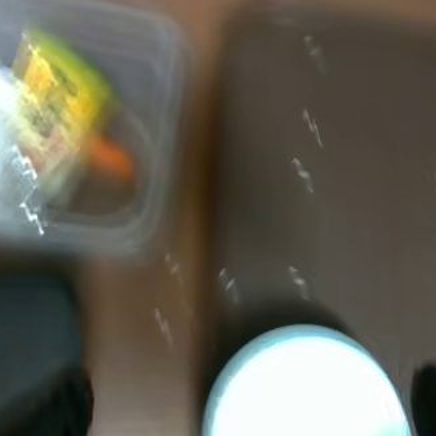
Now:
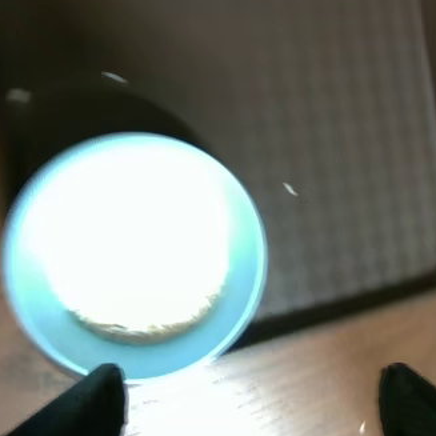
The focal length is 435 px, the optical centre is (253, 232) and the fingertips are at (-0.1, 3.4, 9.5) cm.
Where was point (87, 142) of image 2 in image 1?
[266, 331]
